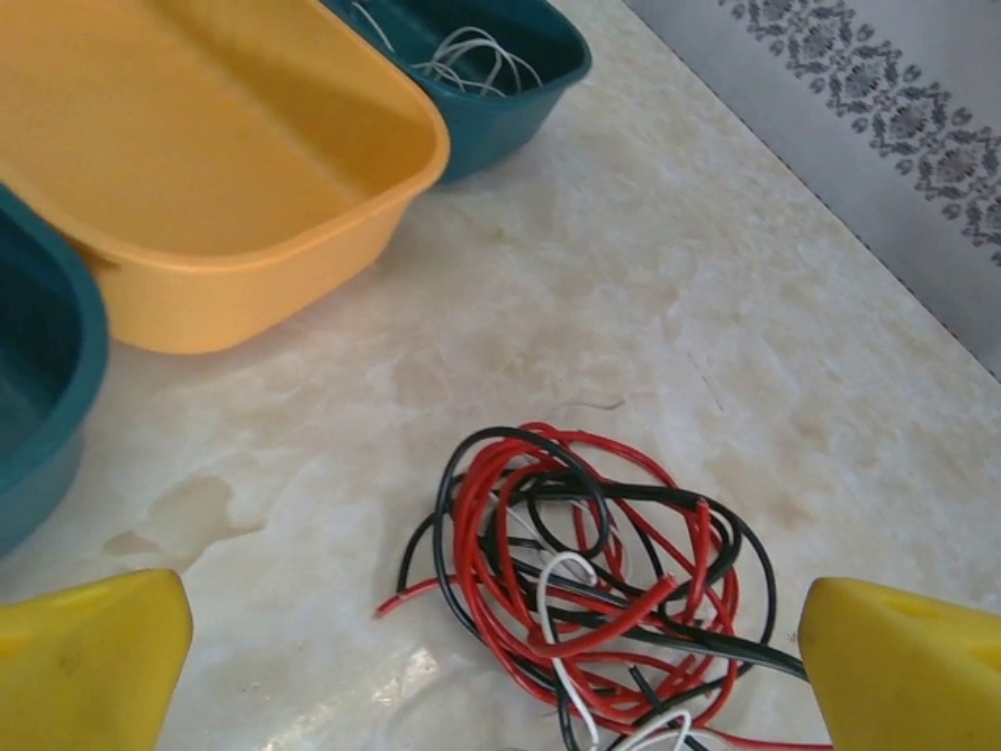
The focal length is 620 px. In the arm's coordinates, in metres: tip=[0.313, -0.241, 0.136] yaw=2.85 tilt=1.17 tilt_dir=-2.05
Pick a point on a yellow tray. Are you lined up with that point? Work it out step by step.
Yellow tray: at (188, 141)
Spot straight below the gripper: (321, 729)
Gap right in the image: about -0.106 m
Gap up in the image: about 0.227 m
Image right, in the arm's axes = (cos(yaw), sin(yaw)) = (cos(2.85), sin(2.85)) = (-0.958, 0.287)
Image up, in the arm's axes = (-sin(yaw), cos(yaw)) = (-0.287, -0.958)
Move = gap right * image right + gap up * image up = -0.106 * (-0.958, 0.287) + 0.227 * (-0.287, -0.958) = (0.036, -0.248) m
New position = tip + move = (0.313, -0.241) + (0.036, -0.248) = (0.349, -0.489) m
Length of the move = sqrt(0.036^2 + (-0.248)^2) = 0.251 m
Lined up (within 0.02 m)? 0.251 >= 0.02, so no
